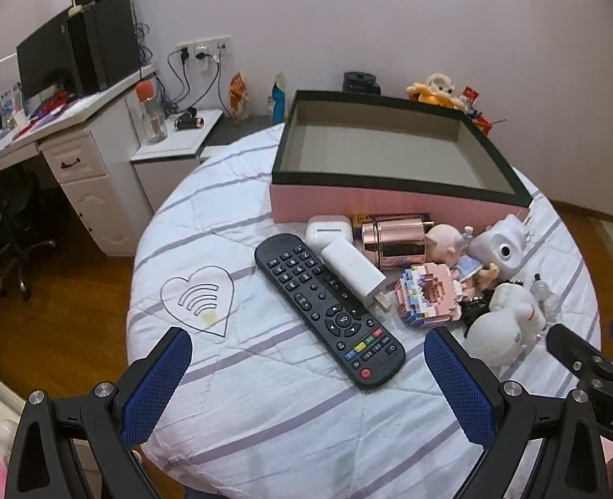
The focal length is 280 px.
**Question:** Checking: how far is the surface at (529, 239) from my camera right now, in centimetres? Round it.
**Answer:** 27 cm

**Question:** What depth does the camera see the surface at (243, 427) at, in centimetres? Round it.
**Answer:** 15 cm

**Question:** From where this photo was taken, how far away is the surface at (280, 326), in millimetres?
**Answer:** 204 mm

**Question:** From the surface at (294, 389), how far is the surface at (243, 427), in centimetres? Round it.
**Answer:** 4 cm

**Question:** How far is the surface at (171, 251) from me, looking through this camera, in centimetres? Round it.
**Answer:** 25 cm

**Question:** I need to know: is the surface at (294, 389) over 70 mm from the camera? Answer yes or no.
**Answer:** yes

